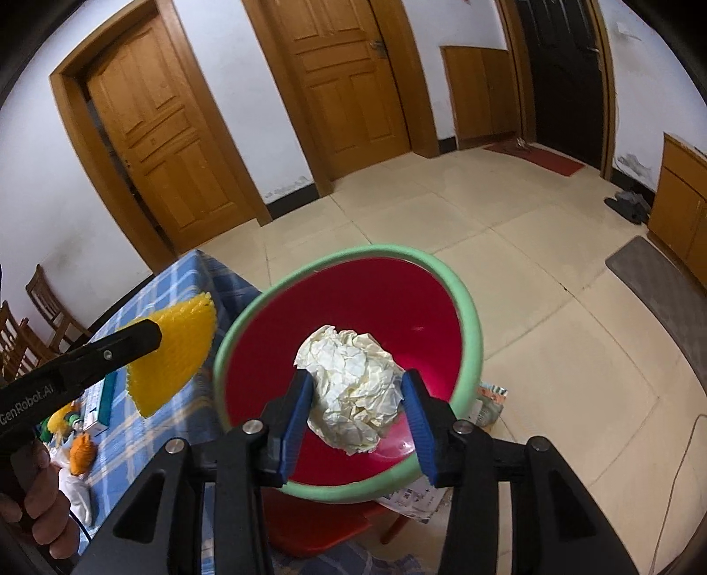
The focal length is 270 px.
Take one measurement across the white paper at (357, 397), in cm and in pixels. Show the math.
True size: about 5.8 cm
Edges: (301, 345), (389, 427)
Size in the image = sqrt((389 - 301)^2 + (427 - 345)^2) = 120 px
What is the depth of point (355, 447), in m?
0.121
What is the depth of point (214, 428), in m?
0.170
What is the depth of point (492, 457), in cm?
6.1
